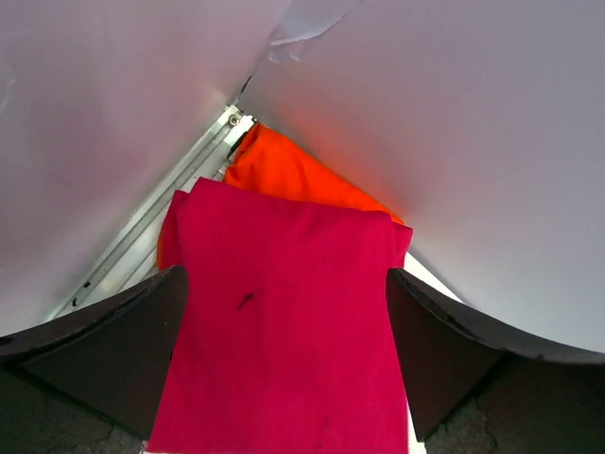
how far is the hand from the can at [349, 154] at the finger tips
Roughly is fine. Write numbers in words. no can in view
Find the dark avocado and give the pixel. not visible
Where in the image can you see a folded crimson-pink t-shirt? [284, 312]
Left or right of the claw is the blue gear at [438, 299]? not visible
